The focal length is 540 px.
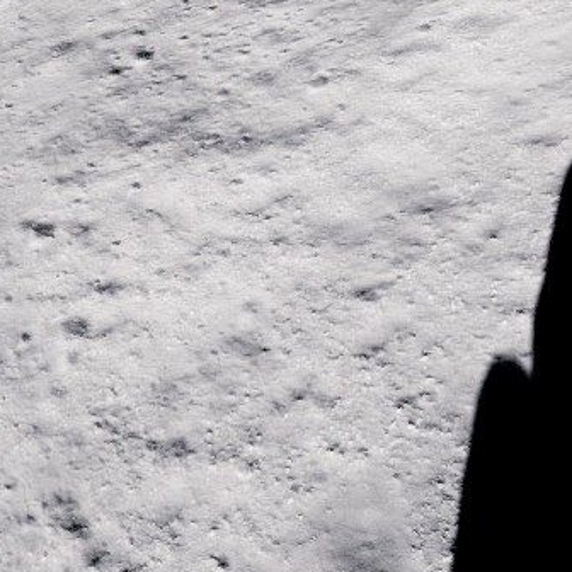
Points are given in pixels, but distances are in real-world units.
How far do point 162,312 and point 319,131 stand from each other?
509 centimetres

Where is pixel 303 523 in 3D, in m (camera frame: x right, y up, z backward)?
(0.29, -3.33, -8.12)

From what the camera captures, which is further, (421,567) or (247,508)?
(247,508)

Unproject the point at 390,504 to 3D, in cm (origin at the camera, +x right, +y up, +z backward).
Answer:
(146, -294, -767)

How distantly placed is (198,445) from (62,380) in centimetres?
367

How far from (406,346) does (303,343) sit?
71.3 inches

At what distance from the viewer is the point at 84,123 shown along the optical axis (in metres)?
15.5

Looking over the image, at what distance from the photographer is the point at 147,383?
10.6 m

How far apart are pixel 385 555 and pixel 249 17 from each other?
44.1ft

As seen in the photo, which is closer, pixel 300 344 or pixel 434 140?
pixel 300 344

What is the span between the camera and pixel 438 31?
11448 millimetres

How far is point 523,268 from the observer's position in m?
8.36

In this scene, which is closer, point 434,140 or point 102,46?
point 434,140

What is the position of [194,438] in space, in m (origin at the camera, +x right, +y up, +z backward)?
(-1.49, -2.51, -9.59)

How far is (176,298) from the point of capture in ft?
37.0

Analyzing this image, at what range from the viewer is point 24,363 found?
12064 millimetres

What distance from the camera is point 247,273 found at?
10.8 meters

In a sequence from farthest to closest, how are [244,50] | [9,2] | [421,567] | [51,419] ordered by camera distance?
[9,2] → [244,50] → [51,419] → [421,567]

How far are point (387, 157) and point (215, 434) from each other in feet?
20.0

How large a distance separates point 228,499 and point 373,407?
2.64 m

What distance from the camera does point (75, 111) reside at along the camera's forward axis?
52.3ft

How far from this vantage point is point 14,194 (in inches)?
597

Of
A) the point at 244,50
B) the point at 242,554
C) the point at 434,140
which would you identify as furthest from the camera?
the point at 244,50
